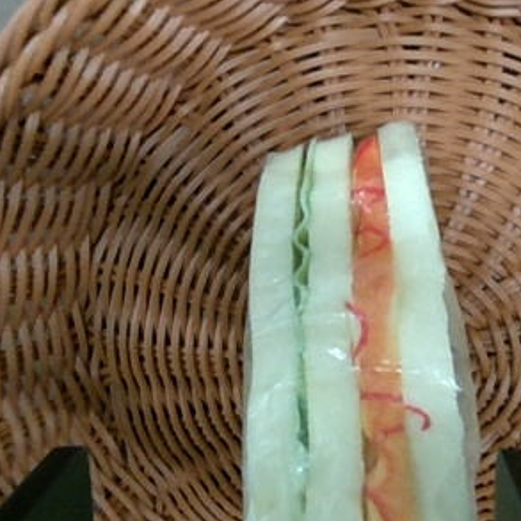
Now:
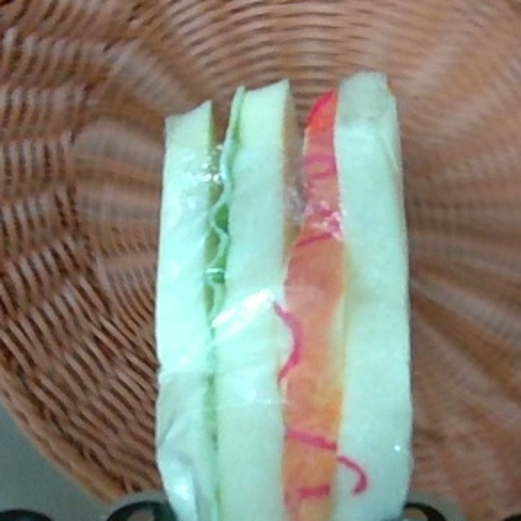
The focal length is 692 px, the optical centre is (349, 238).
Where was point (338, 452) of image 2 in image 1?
moved
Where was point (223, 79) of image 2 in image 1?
hidden
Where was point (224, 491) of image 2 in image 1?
moved
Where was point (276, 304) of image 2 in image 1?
moved
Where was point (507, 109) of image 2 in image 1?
out of view
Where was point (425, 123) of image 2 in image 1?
out of view
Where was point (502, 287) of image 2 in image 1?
out of view
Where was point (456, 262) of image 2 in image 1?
out of view
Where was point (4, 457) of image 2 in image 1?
out of view
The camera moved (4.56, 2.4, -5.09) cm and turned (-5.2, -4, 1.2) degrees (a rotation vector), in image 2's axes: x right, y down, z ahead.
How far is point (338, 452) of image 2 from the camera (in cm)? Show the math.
Same point in image 1: it moved, so can't triangulate
Depth ≈ 11.2 cm
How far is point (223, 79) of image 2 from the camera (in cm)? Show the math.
Same point in image 1: hidden, so can't triangulate
Depth ≈ 27.1 cm
